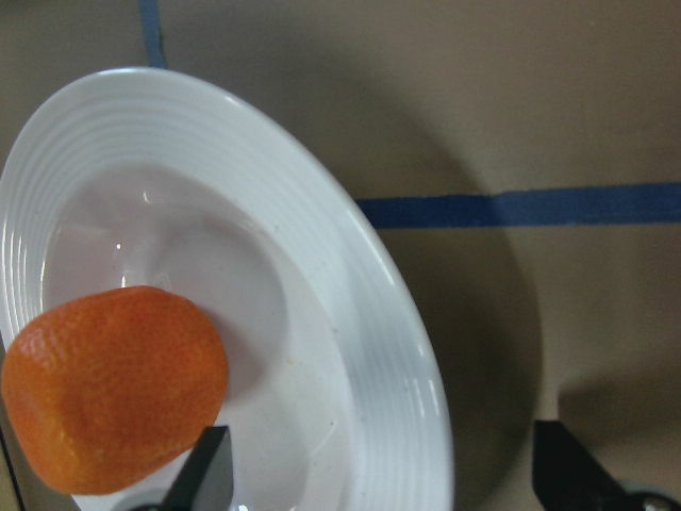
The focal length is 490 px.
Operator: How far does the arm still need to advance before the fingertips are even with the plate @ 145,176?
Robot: Around 2.5 cm forward.
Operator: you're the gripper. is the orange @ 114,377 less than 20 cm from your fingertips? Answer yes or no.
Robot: yes
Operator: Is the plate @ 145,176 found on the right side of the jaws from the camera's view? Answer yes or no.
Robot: no
